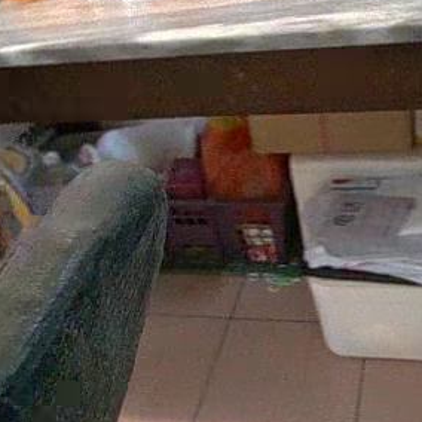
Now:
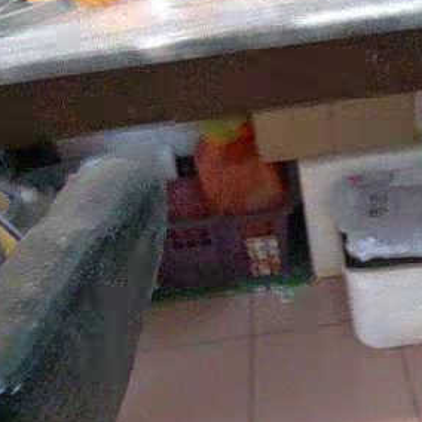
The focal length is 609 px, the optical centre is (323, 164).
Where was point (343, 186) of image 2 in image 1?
[325, 188]
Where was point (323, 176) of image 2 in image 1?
[310, 174]
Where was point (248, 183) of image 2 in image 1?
[245, 171]
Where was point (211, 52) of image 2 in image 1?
[67, 58]
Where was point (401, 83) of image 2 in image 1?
[267, 103]
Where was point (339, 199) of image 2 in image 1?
[316, 201]
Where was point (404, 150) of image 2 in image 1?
[397, 158]
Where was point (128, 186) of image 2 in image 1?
on the gripper
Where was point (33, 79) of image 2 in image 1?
out of view
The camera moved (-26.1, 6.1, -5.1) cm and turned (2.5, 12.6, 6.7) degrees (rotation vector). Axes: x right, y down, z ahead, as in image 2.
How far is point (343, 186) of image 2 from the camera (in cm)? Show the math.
Match in image 1: (325, 188)
Lens distortion: small
Corrected for the turn = (325, 188) rotated by (-2.5, -12.6, -6.7) degrees = (194, 223)
Disparity in x = 194 - 343 = -149 px
Pixels from centre = 194 - 323 = -129 px
Depth = (focal length * move right - pixels from centre * move ahead) / disparity = (609 * (-26.1) - (-129) * (-5.1)) / (-149) = (-15894.9 - 657.9) / (-149) = -16552.8 / (-149) = 111.1 cm
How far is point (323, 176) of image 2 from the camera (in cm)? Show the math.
Match in image 1: (310, 174)
Lens distortion: small
Corrected for the turn = (310, 174) rotated by (-2.5, -12.6, -6.7) degrees = (176, 211)
Disparity in x = 176 - 323 = -147 px
Pixels from centre = 176 - 323 = -147 px
Depth = (focal length * move right - pixels from centre * move ahead) / disparity = (609 * (-26.1) - (-147) * (-5.1)) / (-147) = (-15894.9 - 749.7) / (-147) = -16644.6 / (-147) = 113.2 cm
